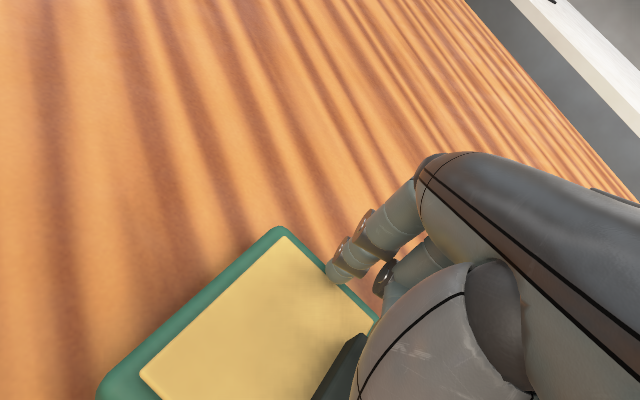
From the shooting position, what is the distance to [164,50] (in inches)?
13.01

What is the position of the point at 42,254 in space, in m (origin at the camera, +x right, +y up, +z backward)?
(-0.133, -0.026, -0.199)

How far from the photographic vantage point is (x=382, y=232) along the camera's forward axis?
0.174 meters

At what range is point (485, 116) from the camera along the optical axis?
0.606m

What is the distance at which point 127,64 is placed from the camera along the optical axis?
301 mm

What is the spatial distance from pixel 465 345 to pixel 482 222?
2.9 centimetres

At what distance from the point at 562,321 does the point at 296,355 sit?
153 mm

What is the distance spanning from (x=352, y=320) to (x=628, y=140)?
3351 millimetres

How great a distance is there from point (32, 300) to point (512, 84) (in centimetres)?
80.7

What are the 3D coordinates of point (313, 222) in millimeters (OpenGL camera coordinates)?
(-5, -16, -303)

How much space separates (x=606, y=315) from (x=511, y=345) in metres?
0.020

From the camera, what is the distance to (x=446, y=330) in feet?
0.272

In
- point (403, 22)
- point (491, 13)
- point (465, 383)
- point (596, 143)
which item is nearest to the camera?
point (465, 383)

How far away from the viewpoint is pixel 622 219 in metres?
0.073

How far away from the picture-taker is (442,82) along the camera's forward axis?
598 mm

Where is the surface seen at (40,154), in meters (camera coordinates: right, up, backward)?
(-0.153, 0.025, -0.228)

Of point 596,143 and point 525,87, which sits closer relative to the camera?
point 525,87

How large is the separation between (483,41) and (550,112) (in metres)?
0.197

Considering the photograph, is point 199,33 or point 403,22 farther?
point 403,22

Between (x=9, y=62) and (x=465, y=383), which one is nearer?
(x=465, y=383)

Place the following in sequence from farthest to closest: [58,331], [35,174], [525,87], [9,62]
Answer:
[525,87] > [9,62] > [35,174] > [58,331]

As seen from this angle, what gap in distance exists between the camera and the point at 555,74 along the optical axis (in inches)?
123.56

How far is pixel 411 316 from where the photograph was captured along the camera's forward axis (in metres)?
0.090
